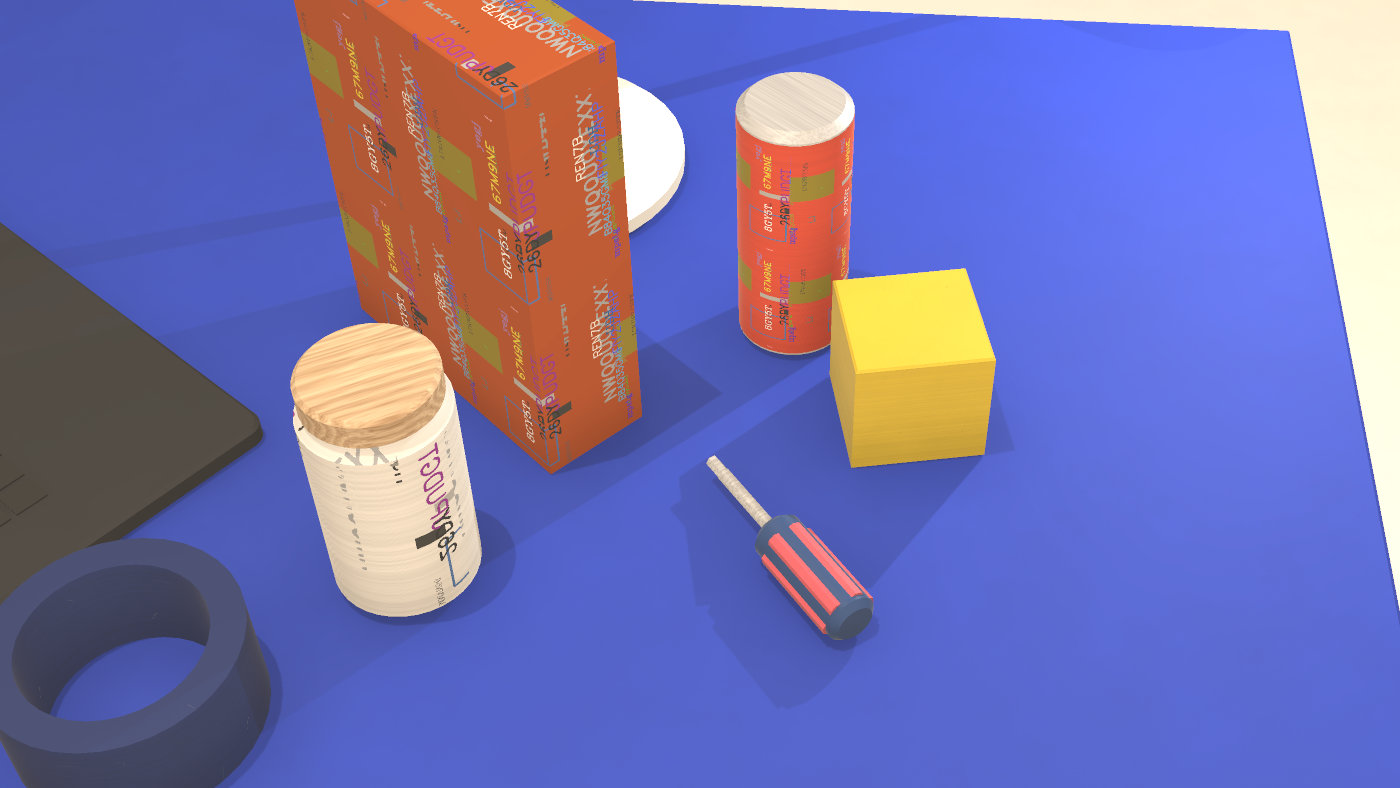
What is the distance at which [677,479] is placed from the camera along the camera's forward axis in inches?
31.75

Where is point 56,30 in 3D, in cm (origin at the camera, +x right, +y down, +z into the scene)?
(-39.5, -22.3, 108.5)

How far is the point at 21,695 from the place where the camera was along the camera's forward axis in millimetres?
672

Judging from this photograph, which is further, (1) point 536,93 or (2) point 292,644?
(2) point 292,644

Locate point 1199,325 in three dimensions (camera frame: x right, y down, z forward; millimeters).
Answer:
(246, -34, 869)

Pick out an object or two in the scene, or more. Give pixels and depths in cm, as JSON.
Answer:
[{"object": "screwdriver", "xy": [805, 566], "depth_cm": 73.8}, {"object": "jar", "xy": [387, 468], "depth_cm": 68.4}]

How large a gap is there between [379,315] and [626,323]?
6.16 inches

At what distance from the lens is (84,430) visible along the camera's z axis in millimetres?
822

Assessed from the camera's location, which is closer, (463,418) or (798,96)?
(798,96)

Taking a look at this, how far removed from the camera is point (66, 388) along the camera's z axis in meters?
0.84

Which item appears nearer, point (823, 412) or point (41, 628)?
point (41, 628)

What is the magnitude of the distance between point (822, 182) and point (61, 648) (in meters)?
0.38

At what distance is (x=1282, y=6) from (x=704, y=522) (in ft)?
6.34

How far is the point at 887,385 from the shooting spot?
0.77 meters

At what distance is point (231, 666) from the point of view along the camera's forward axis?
67.9cm

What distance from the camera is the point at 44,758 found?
659 millimetres

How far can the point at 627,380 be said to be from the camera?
0.81m

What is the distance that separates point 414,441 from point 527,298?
0.09 meters
